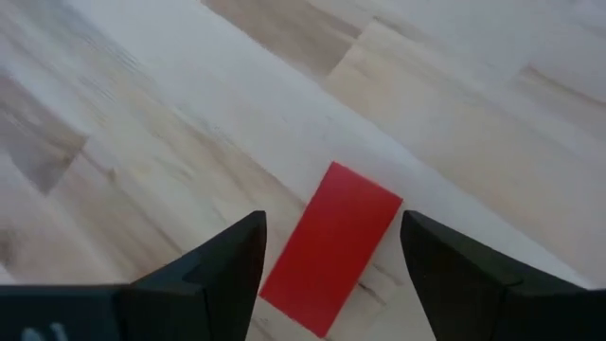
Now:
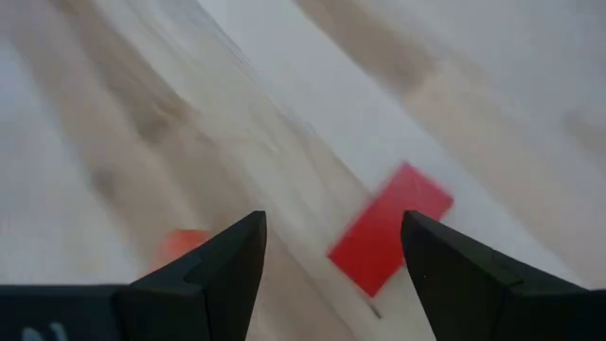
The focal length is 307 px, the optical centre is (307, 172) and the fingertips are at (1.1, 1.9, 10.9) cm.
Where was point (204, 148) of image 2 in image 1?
[108, 183]
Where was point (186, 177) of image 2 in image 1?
[93, 222]
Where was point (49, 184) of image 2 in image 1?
out of view
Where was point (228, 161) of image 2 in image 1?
[138, 195]
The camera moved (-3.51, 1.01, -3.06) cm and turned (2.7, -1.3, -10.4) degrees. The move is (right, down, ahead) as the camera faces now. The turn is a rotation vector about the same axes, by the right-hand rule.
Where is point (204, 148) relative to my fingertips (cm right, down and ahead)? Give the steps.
Same point in image 1: (108, 183)
Lens distortion: small
Corrected for the turn = (108, 183) rotated by (-2.7, 1.3, 10.4) degrees = (118, 162)
Parallax in x = 118 − 204 = -86 px
Pixels from centre = 118 − 307 = -189 px
Depth = (focal length × move right − pixels from centre × move ahead) ÷ parallax = (307 × (-3.51) − (-189) × (-3.06)) ÷ (-86) = (-1077.57 − 578.34) ÷ (-86) = -1655.91 ÷ (-86) = 19.3 cm
Right of the camera = (x − centre x) × depth ÷ focal length = (204 − 307) × 19.3 ÷ 307 = -6.5 cm
Down from the camera = (y − centre y) × depth ÷ focal length = (148 − 172) × 19.3 ÷ 307 = -1.5 cm
Offset = (right, down, depth) − fingertips = (-6.5, -1.5, 19.3) − (1.1, 1.9, 10.9) = (-7.6, -3.4, 8.4) cm
Would closing now pinch that exact spot? no
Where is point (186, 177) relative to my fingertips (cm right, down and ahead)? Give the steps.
Same point in image 1: (93, 222)
Lens distortion: small
Corrected for the turn = (93, 222) rotated by (-2.7, 1.3, 10.4) degrees = (95, 197)
Parallax in x = 95 − 186 = -91 px
Pixels from centre = 95 − 307 = -212 px
Depth = (focal length × move right − pixels from centre × move ahead) ÷ parallax = (307 × (-3.51) − (-212) × (-3.06)) ÷ (-91) = (-1077.57 − 648.72) ÷ (-91) = -1726.29 ÷ (-91) = 19.0 cm
Right of the camera = (x − centre x) × depth ÷ focal length = (186 − 307) × 19.0 ÷ 307 = -7.5 cm
Down from the camera = (y − centre y) × depth ÷ focal length = (177 − 172) × 19.0 ÷ 307 = 0.3 cm
Offset = (right, down, depth) − fingertips = (-7.5, 0.3, 19.0) − (1.1, 1.9, 10.9) = (-8.6, -1.6, 8.1) cm
Would closing now pinch that exact spot? no
